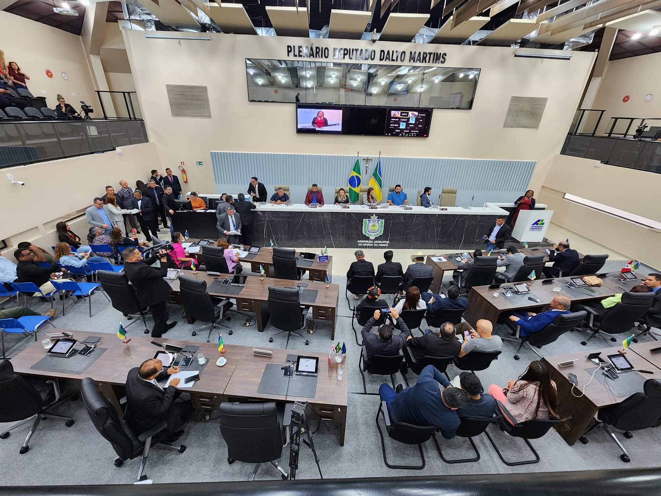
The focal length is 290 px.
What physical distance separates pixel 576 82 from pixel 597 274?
25.1 ft

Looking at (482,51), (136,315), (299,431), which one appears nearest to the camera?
(299,431)

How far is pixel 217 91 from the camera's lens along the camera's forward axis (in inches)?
375

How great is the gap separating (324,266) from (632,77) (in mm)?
13939

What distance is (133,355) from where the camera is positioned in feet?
12.0

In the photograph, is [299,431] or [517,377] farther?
[517,377]

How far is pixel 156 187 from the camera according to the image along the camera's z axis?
27.4ft

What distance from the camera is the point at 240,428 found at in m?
2.78

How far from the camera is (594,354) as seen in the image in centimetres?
385

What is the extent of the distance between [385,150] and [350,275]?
21.2 feet

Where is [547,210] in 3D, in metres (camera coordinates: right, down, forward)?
(7.28, -1.27, 9.79)

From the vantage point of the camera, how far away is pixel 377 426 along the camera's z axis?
145 inches

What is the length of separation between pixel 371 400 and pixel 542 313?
2884mm

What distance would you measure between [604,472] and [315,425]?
3900 mm

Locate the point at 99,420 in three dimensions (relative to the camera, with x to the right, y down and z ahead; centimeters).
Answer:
(-206, 154, 261)

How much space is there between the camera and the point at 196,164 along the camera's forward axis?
10430mm

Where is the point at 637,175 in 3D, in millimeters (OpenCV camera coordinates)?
(8424, -1985, 8008)

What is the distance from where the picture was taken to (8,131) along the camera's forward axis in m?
5.54

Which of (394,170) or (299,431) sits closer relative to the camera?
(299,431)

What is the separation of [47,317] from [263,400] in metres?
3.90

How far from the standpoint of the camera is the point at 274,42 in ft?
29.4

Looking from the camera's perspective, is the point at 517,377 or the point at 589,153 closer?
the point at 517,377

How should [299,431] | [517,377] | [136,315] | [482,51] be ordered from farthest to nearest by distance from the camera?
[482,51], [136,315], [517,377], [299,431]
